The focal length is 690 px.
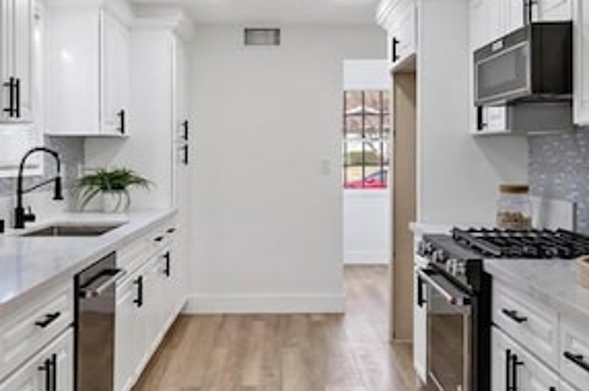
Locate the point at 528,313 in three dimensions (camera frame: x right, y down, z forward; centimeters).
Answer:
(73, 37, 218)

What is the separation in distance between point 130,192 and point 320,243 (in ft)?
5.56

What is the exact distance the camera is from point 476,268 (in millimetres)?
2537

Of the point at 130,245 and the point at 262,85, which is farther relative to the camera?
the point at 262,85

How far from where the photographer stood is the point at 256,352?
15.1 feet

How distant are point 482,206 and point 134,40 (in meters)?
2.74

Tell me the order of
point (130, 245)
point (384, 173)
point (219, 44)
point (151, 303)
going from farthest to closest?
point (384, 173) → point (219, 44) → point (151, 303) → point (130, 245)

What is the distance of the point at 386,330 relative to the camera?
5.22 meters

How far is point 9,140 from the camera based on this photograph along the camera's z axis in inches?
144

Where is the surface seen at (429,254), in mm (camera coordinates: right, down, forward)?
(638, 272, 3272)

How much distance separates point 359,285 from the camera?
7055 millimetres

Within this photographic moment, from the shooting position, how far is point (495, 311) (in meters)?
2.47

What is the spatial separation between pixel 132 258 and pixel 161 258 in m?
0.83

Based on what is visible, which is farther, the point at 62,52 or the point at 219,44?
the point at 219,44

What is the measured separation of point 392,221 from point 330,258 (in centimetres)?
101

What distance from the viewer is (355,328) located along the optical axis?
5305 mm

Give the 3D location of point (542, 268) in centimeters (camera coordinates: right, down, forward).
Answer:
(84, 24, 234)

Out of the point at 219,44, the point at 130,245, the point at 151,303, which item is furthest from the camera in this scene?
the point at 219,44

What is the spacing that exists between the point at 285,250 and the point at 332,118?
3.84 ft

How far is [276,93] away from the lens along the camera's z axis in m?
5.67

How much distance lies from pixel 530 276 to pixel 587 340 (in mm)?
453

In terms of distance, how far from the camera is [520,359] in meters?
2.24

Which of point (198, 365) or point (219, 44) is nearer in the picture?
point (198, 365)
